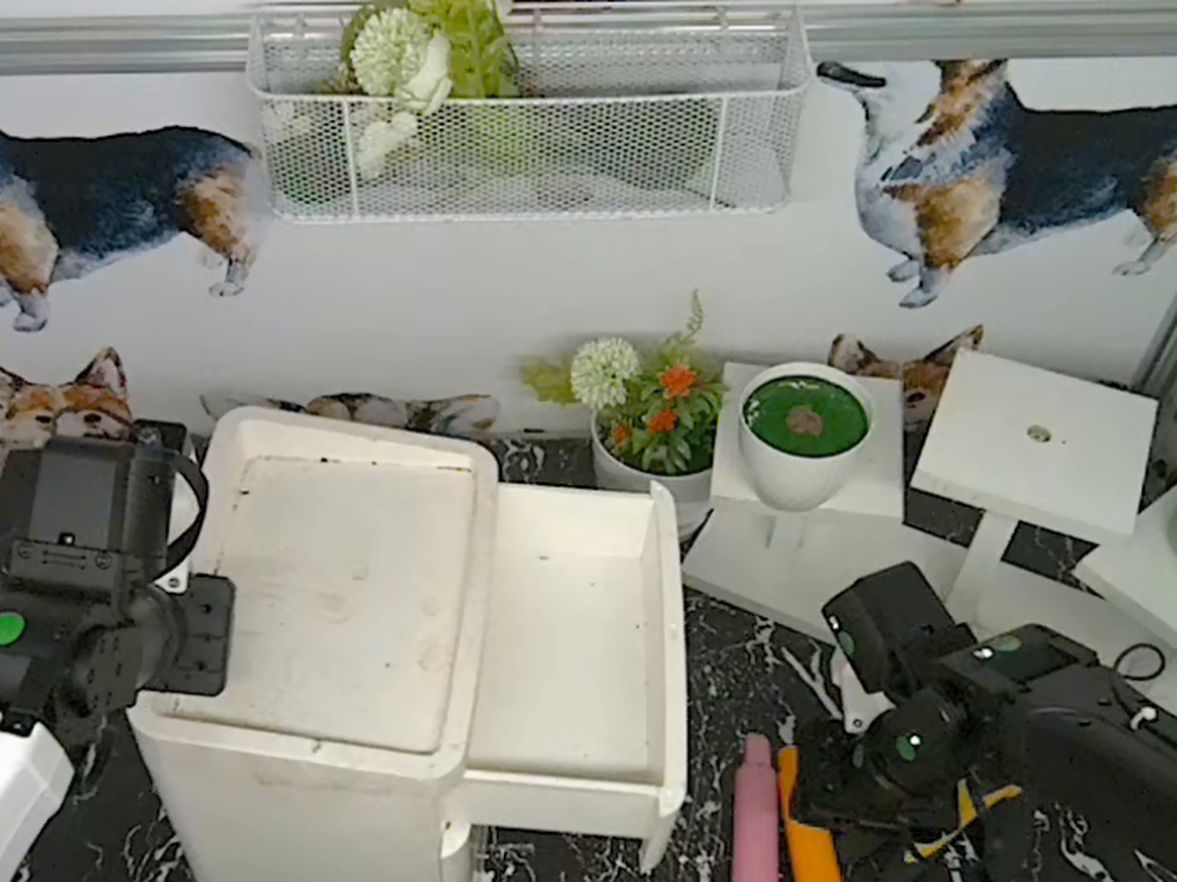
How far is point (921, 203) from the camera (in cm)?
109.2
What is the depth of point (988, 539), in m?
0.995
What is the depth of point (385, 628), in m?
0.795
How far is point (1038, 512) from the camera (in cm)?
87.6
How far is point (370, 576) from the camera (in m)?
0.825
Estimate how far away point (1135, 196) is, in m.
1.080
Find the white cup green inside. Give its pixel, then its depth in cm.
(802, 429), 92.6 cm
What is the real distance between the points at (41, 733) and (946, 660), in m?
0.455
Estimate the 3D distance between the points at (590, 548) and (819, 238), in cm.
39.5
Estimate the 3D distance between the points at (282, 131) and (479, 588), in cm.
37.2
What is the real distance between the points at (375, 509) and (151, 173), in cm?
39.4
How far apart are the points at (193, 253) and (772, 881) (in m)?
0.713
